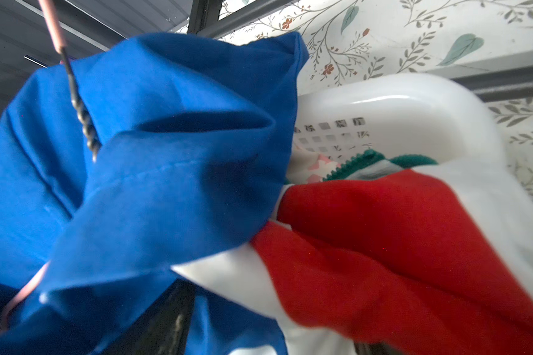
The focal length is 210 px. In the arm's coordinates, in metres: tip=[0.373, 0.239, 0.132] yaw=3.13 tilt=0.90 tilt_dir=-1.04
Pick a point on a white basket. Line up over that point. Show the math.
White basket: at (409, 113)
Spot straight below the gripper: (347, 257)
Gap right in the image ~ 0.062 m
Gap up in the image ~ 0.076 m
Image right, in the arm's axes = (cos(yaw), sin(yaw)) = (cos(3.13), sin(3.13)) = (-1.000, 0.012)
Image up, in the arm's axes = (-sin(yaw), cos(yaw)) = (-0.012, -1.000)
Move = gap right * image right + gap up * image up = 0.062 * (-1.000, 0.012) + 0.076 * (-0.012, -1.000) = (-0.063, -0.075) m
Target = tip + move = (0.373, 0.239) + (-0.063, -0.075) = (0.310, 0.164) m
Distance to move = sqrt((-0.063)**2 + (-0.075)**2) = 0.098 m
Lined up before moving (within 0.02 m)? 0.098 >= 0.02, so no
